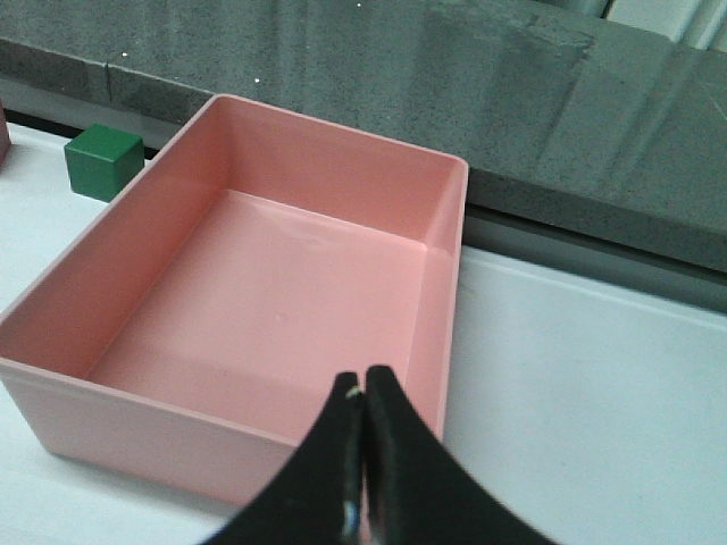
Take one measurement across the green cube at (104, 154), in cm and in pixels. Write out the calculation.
Real size ≈ 6.6 cm
Opposite edges: (92, 197), (112, 128)
Size in pixels = √((112 − 92)² + (197 − 128)²) = 72 px
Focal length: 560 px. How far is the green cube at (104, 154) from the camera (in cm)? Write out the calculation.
Depth = focal length × real size / size in pixels = 560 × 6.6 / 72 = 51.3 cm
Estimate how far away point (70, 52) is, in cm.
52.1
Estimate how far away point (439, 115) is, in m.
0.583
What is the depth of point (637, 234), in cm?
53.1
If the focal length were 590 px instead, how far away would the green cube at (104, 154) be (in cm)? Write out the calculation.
Depth = focal length × real size / size in pixels = 590 × 6.6 / 72 = 54.1 cm
